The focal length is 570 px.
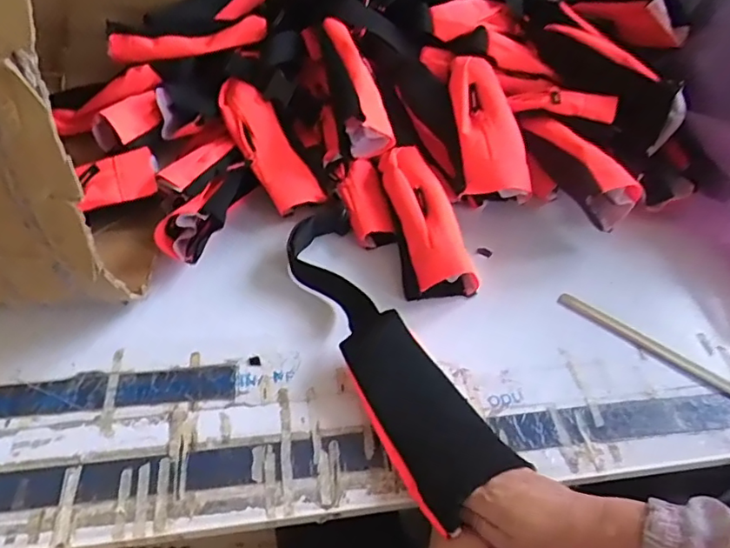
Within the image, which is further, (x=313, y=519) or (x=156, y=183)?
(x=156, y=183)

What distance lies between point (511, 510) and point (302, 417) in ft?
0.735

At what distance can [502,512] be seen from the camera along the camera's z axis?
45.8 cm

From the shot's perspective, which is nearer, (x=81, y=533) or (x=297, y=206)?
(x=81, y=533)

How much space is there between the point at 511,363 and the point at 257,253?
339mm

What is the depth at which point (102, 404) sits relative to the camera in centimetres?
58.4

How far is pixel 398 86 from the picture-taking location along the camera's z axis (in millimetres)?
791

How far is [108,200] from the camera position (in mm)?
683

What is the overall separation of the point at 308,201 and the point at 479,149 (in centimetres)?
23.2

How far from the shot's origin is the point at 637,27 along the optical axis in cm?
89.2

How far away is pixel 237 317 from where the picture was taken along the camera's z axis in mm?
661

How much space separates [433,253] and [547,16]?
46.1 centimetres

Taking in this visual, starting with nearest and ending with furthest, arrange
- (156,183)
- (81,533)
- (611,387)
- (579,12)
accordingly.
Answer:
1. (81,533)
2. (611,387)
3. (156,183)
4. (579,12)

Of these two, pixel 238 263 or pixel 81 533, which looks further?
pixel 238 263

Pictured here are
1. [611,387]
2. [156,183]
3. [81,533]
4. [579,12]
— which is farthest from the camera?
[579,12]

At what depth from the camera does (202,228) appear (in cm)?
65.9

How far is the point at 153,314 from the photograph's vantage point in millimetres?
640

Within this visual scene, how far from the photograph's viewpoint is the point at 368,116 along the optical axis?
0.703 m

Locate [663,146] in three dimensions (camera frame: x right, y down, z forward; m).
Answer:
(0.417, -0.178, 0.797)

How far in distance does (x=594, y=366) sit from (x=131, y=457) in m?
0.495

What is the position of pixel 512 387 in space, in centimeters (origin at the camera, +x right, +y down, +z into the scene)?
(15.8, 12.2, 61.3)

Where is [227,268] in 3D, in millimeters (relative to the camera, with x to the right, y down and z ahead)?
(-171, -7, 706)

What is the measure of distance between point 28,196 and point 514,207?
1.860 feet
